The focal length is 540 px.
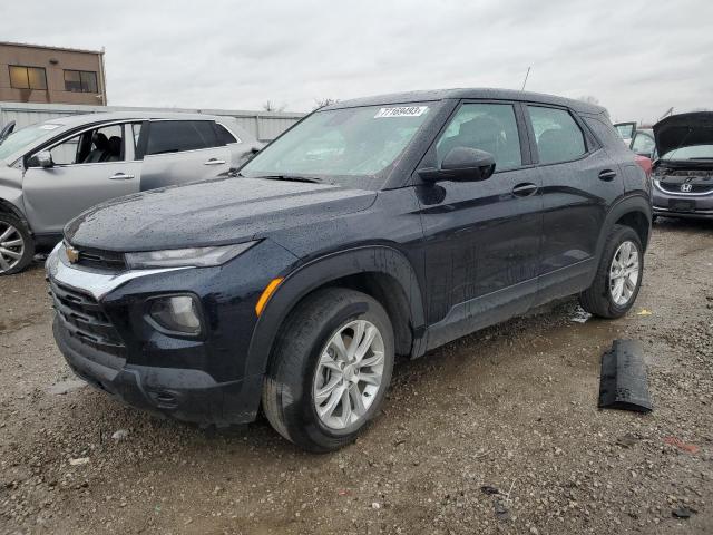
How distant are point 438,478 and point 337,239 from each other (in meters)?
1.20

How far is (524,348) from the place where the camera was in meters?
4.00

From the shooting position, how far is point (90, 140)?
6.33m

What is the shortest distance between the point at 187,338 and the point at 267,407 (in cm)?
51

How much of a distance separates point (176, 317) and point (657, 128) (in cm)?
971

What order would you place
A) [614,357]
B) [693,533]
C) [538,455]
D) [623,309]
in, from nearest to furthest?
[693,533]
[538,455]
[614,357]
[623,309]

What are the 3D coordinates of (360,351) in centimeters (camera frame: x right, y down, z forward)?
(2, 42, 265)

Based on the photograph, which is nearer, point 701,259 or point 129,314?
point 129,314

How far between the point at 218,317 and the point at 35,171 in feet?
16.3

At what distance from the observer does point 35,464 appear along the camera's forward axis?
8.48ft

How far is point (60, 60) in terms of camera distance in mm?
31562

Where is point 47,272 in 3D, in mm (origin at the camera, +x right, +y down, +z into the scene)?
(-1599, 26, 2773)

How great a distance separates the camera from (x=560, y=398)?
3.23m

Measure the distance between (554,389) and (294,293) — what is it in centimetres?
194

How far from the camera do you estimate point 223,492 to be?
240cm

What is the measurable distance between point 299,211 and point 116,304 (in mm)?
867

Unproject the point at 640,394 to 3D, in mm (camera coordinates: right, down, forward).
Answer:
(1671, 745, 3160)

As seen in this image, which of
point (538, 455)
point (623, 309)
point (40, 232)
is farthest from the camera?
point (40, 232)

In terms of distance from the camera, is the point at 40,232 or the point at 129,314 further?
the point at 40,232

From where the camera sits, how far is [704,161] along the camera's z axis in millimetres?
9062

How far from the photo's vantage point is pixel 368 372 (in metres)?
2.75

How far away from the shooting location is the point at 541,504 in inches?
90.4

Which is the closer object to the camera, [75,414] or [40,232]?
[75,414]
